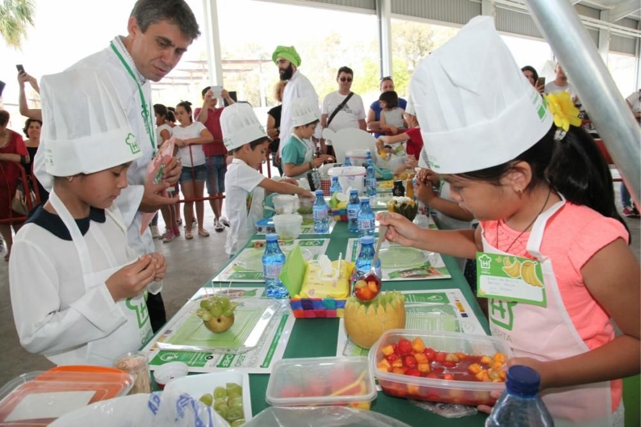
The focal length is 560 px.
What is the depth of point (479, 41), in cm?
92.2
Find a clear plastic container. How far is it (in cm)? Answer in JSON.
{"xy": [440, 370], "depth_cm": 92.4}
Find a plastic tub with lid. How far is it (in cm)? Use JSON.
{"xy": [321, 383], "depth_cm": 91.6}
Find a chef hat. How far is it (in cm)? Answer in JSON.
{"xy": [476, 102], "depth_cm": 93.3}
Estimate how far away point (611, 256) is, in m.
0.904
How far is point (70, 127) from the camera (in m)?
1.160
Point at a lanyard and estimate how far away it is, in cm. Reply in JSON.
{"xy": [143, 100], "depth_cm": 165.0}
